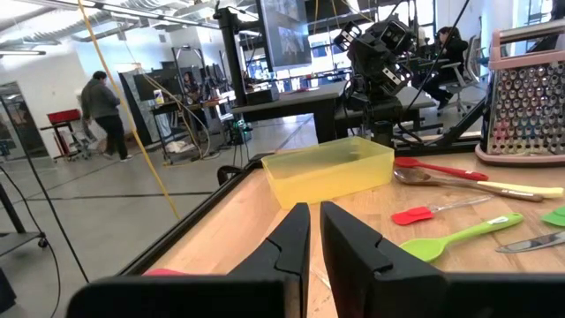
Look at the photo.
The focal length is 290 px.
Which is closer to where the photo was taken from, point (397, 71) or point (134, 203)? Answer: point (397, 71)
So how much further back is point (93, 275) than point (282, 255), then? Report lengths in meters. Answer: 1.931
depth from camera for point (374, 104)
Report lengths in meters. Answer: 0.703
